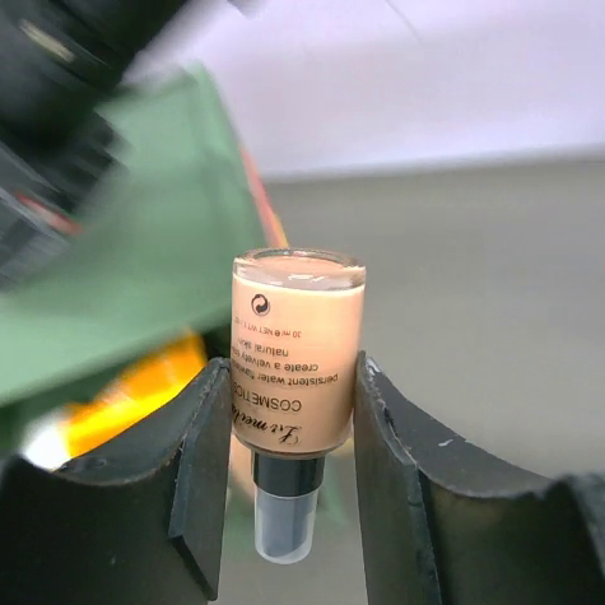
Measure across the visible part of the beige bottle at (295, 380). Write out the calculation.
True size ≈ 9.7 cm
Opposite edges: (290, 562), (300, 250)
Apparent size = √((300 − 290)² + (562 − 250)²) = 312 px
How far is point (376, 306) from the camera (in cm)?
45.2
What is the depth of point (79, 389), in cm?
28.2
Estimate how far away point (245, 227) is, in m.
0.244
